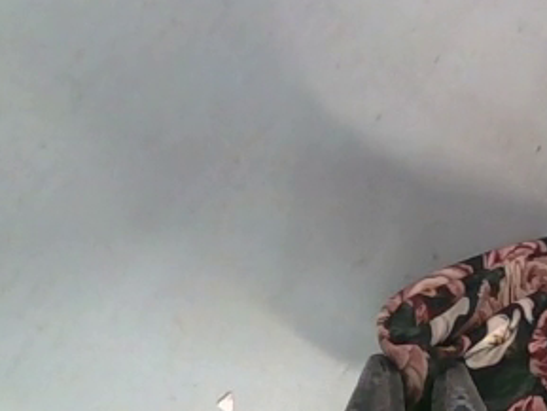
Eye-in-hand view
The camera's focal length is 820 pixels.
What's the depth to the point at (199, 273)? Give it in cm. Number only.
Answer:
16.7
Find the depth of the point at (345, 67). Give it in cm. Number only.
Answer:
17.2
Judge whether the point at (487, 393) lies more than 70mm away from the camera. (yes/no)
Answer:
yes
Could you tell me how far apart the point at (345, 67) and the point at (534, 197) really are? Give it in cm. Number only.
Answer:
5.9
